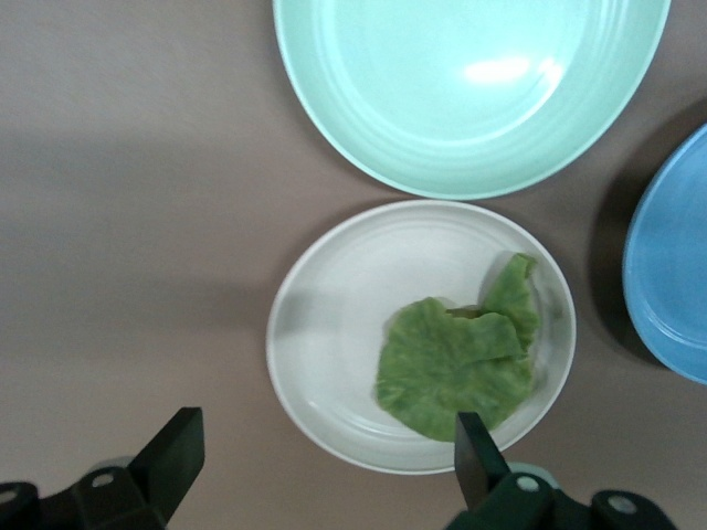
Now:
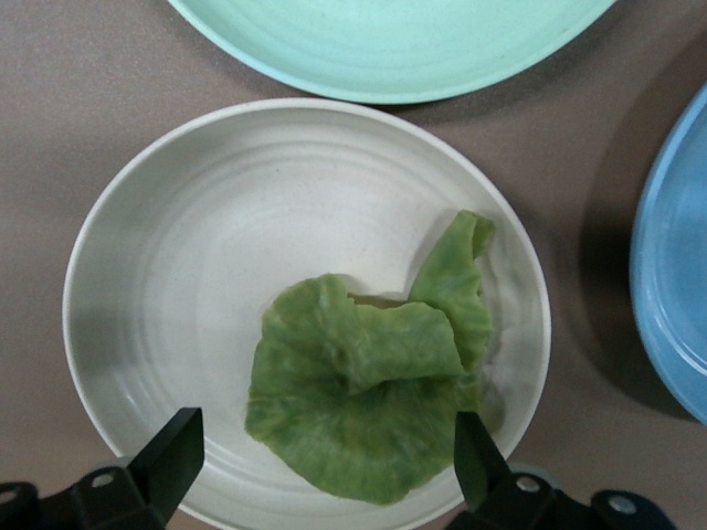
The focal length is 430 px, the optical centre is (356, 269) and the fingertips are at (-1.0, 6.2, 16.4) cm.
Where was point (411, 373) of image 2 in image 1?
[488, 356]
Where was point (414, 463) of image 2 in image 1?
[489, 414]
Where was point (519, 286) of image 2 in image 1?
[553, 296]
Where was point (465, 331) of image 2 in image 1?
[522, 327]
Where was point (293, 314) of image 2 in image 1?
[407, 325]
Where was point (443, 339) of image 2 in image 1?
[509, 334]
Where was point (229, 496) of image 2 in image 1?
[365, 447]
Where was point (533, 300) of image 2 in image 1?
[563, 305]
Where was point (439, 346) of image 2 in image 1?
[506, 338]
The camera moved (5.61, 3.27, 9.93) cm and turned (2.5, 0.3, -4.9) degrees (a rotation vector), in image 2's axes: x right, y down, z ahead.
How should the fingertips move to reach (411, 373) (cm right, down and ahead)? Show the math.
In image 1: (488, 356)
Lens distortion: small
Corrected for the turn = (488, 356) rotated by (-2.5, -0.3, 4.9) degrees = (478, 387)
Disparity in x = 478 − 411 = 67 px
Pixels from centre = 478 − 356 = 122 px
Depth = (focal length × move right − pixels from centre × move ahead) ÷ disparity = (430 × 5.61 − 122 × 9.93) ÷ 67 = (2412.3 − 1211.46) ÷ 67 = 1200.84 ÷ 67 = 17.9 cm
Right of the camera = (x − centre x) × depth ÷ focal length = (411 − 356) × 17.9 ÷ 430 = 2.3 cm
Down from the camera = (y − centre y) × depth ÷ focal length = (373 − 269) × 17.9 ÷ 430 = 4.3 cm
From the fingertips = (right, down, depth) − fingertips = (2.3, 4.3, 17.9) − (-1.0, 6.2, 16.4) = (3.3, -1.9, 1.5) cm
Between the fingers? no
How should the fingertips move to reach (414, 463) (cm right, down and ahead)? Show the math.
In image 1: (489, 414)
Lens distortion: small
Corrected for the turn = (489, 414) rotated by (-2.5, -0.3, 4.9) degrees = (475, 446)
Disparity in x = 475 − 414 = 61 px
Pixels from centre = 475 − 356 = 119 px
Depth = (focal length × move right − pixels from centre × move ahead) ÷ disparity = (430 × 5.61 − 119 × 9.93) ÷ 61 = (2412.3 − 1181.67) ÷ 61 = 1230.63 ÷ 61 = 20.2 cm
Right of the camera = (x − centre x) × depth ÷ focal length = (414 − 356) × 20.2 ÷ 430 = 2.7 cm
Down from the camera = (y − centre y) × depth ÷ focal length = (463 − 269) × 20.2 ÷ 430 = 9.1 cm
From the fingertips = (right, down, depth) − fingertips = (2.7, 9.1, 20.2) − (-1.0, 6.2, 16.4) = (3.7, 2.9, 3.8) cm
Between the fingers? no
